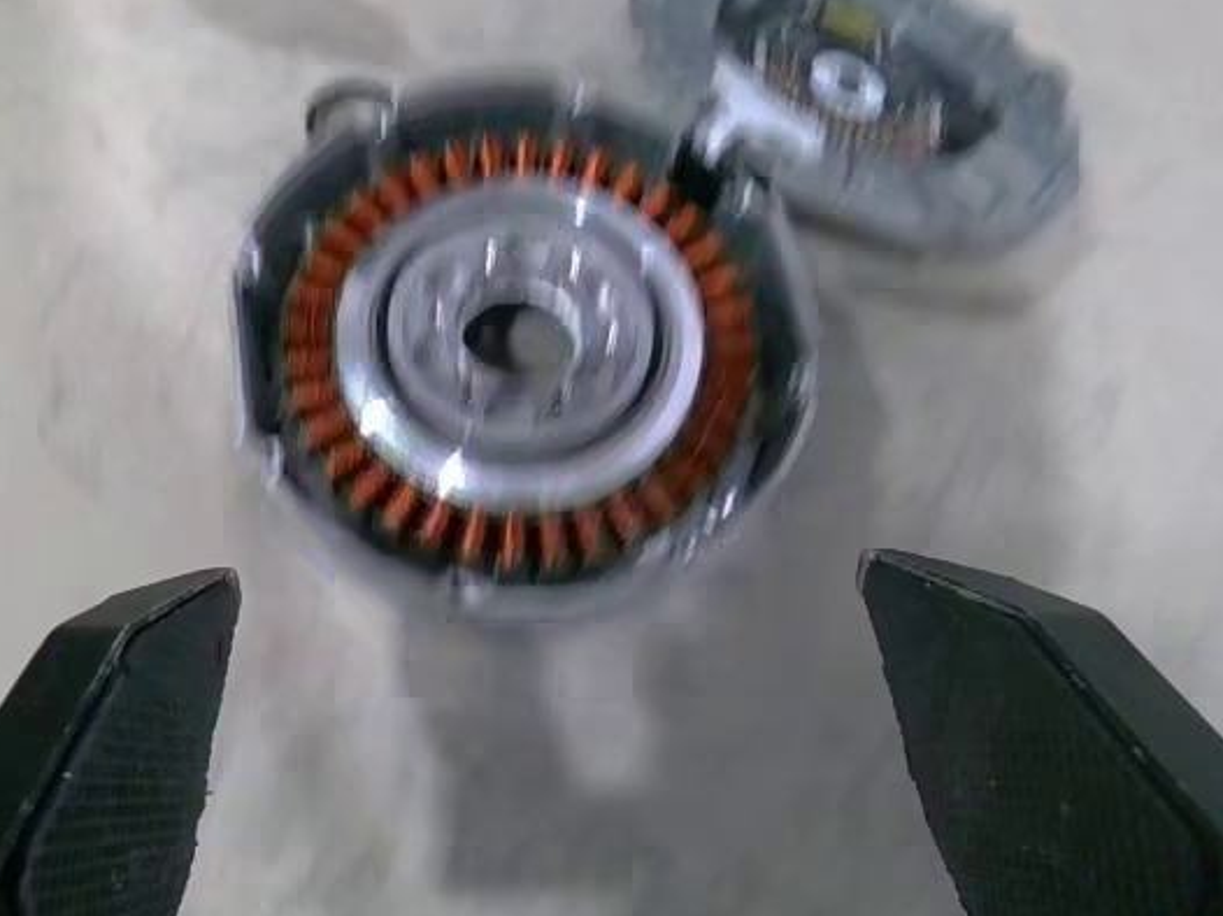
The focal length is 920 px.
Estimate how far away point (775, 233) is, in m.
0.16
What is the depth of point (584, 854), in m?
0.15
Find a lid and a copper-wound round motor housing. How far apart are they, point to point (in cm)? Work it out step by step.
Lid: at (945, 138), depth ≈ 18.4 cm
Copper-wound round motor housing: at (526, 319), depth ≈ 15.9 cm
Difference in the image plane ≈ 9.6 cm
Depth difference = 18.4 - 15.9 = 2.5 cm
Distance = √(difference in the image plane² + depth difference²) = √(9.6² + 2.5²) = 9.9 cm
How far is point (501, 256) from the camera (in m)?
0.16
